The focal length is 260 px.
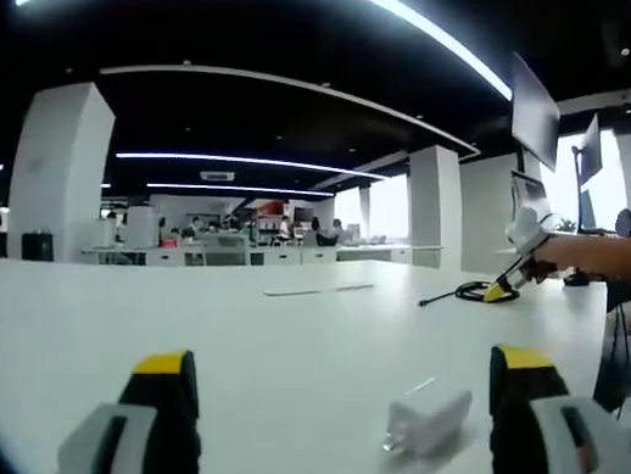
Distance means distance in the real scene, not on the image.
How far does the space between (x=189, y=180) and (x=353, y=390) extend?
21.911 feet

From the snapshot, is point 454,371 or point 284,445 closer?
point 284,445

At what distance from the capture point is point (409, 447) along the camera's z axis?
10.4 centimetres

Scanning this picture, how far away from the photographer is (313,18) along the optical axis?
1.71 metres

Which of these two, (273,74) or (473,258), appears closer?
(273,74)

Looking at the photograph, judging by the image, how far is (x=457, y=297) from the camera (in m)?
0.48

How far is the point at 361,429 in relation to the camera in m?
0.14

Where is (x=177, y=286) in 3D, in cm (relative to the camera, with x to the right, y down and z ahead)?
(-38.0, 13.6, 62.2)

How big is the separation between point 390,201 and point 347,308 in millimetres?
6159

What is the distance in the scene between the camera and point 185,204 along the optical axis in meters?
6.22

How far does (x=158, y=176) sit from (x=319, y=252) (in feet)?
16.97

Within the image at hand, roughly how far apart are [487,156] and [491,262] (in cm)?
237.9

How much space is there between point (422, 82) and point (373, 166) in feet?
11.04

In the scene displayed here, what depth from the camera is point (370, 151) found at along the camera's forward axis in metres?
5.12

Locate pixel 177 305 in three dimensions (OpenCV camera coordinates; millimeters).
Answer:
(-282, 137, 454)

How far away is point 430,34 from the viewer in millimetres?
1470

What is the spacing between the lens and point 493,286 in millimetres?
403

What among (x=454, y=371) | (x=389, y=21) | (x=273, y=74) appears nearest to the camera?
(x=454, y=371)

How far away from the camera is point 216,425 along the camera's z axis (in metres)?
0.14

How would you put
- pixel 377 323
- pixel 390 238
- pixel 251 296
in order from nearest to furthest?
pixel 377 323
pixel 251 296
pixel 390 238

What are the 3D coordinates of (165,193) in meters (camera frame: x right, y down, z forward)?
(-4.073, -1.147, 5.999)

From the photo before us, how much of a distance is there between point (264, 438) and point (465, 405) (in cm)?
13.5

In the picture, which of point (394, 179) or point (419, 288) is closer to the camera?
point (419, 288)
